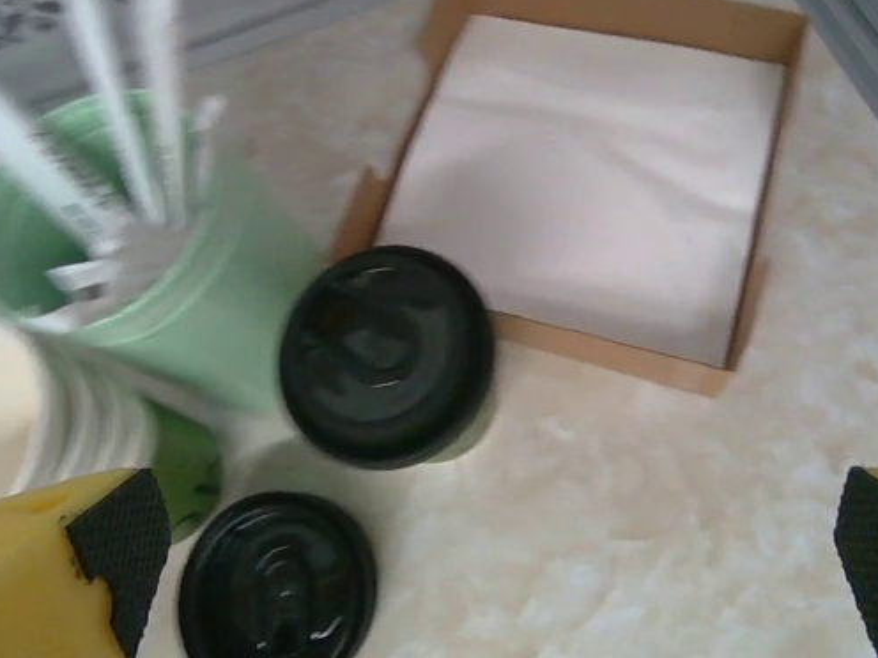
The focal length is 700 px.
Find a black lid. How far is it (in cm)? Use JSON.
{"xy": [388, 354], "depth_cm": 26.2}
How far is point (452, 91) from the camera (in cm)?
43.3
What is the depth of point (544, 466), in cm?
35.3
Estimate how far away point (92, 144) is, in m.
0.299
